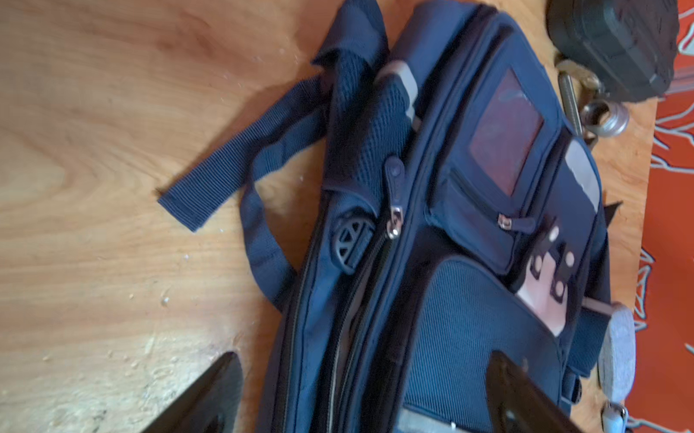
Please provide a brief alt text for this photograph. Navy backpack on a wooden surface
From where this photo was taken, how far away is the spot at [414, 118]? 18.7 centimeters, roughly.
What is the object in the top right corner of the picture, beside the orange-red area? A black case-like object
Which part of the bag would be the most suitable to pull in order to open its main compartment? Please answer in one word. Zipper
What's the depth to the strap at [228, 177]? Its depth is about 18.0 centimeters.
